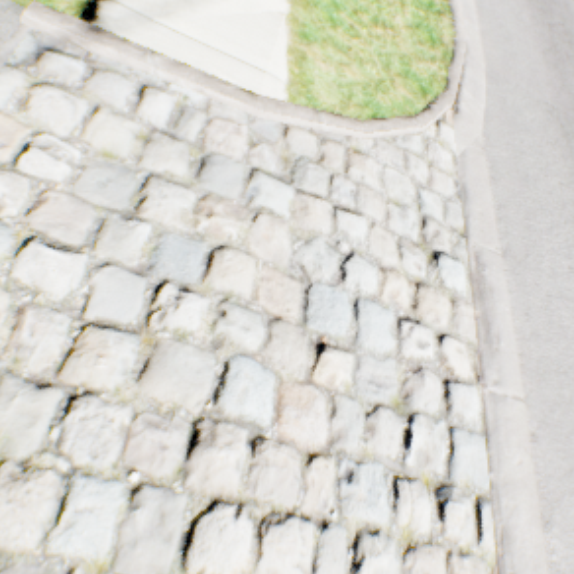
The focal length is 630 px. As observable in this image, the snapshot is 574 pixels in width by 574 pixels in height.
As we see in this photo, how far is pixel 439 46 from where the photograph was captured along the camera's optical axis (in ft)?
21.0

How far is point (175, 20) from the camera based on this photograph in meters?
4.56

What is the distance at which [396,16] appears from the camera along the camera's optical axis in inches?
248

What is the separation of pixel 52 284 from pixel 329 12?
3.88m

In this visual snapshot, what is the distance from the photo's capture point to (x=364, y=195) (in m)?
4.50

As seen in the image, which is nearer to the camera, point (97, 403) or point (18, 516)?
point (18, 516)

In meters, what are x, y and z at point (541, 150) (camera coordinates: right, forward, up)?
(2.74, 6.39, 1.46)

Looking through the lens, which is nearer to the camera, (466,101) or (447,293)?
(447,293)

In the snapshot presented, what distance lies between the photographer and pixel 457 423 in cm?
370

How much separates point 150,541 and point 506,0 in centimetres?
873

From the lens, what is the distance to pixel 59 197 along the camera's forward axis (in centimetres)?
338

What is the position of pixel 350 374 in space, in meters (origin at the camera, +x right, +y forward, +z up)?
(0.38, 3.54, -0.49)

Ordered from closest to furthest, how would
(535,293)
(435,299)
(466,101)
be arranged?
(435,299), (535,293), (466,101)

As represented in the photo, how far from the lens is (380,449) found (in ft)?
11.0

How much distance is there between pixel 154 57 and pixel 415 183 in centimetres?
211

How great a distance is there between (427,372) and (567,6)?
29.3ft

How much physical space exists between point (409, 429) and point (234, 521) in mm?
1194

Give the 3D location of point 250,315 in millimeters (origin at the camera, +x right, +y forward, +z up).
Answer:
(-172, 3436, -149)

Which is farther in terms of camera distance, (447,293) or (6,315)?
(447,293)

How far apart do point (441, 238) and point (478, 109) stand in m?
2.29

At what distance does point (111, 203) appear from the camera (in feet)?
11.4

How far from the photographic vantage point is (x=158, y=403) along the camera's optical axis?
2.95m

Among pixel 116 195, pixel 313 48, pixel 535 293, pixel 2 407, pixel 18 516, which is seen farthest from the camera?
pixel 313 48
